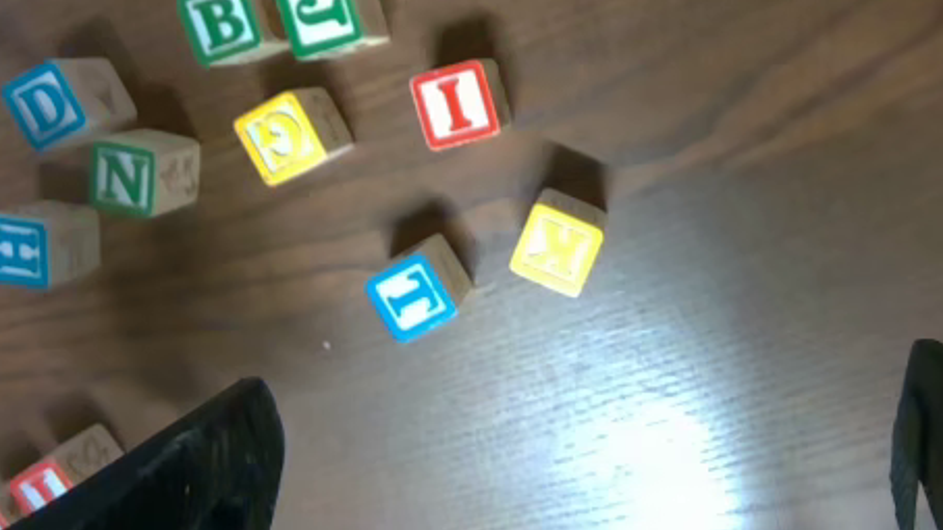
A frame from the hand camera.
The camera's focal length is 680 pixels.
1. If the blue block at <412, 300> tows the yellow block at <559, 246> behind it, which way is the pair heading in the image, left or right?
Left
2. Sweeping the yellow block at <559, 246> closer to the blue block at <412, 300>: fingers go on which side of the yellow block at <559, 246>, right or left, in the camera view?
Right
